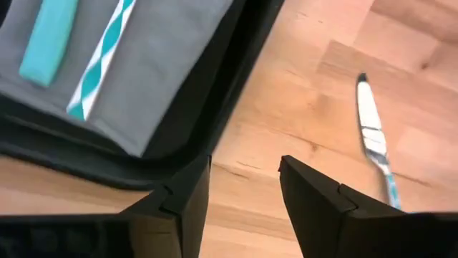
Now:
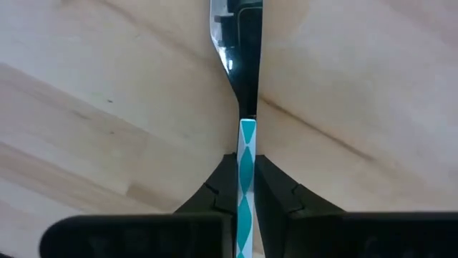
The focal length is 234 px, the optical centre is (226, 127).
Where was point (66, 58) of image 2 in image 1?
hidden
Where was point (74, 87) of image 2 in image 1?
hidden
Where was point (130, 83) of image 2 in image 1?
[336, 177]
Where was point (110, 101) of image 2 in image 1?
hidden
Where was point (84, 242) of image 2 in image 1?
on the gripper
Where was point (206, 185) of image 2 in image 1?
on the gripper
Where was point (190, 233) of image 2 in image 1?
on the gripper
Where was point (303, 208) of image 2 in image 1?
on the gripper
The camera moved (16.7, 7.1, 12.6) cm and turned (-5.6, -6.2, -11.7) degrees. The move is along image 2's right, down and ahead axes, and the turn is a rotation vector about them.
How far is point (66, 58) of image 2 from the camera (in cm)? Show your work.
In image 1: hidden, so can't triangulate
Depth ≈ 9.8 cm
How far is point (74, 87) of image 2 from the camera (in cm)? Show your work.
In image 1: hidden, so can't triangulate
Depth ≈ 10.2 cm
